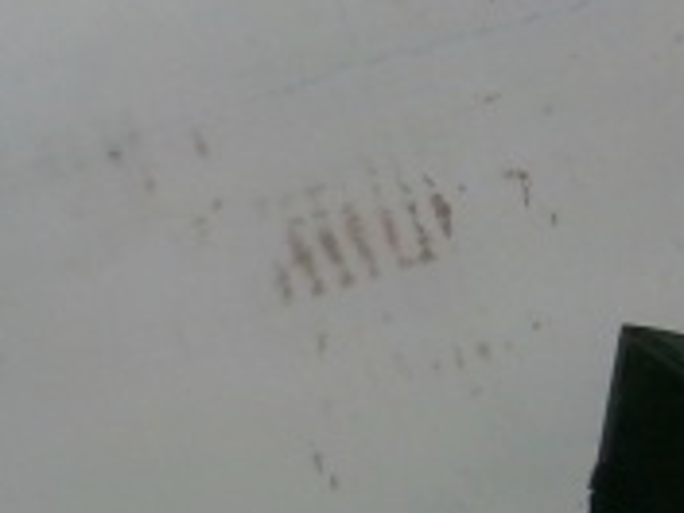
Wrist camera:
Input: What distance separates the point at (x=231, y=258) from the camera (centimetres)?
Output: 31.3
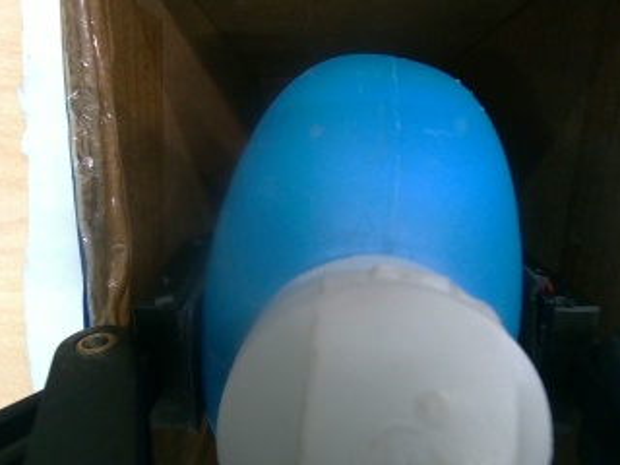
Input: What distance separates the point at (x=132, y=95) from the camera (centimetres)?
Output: 7.8
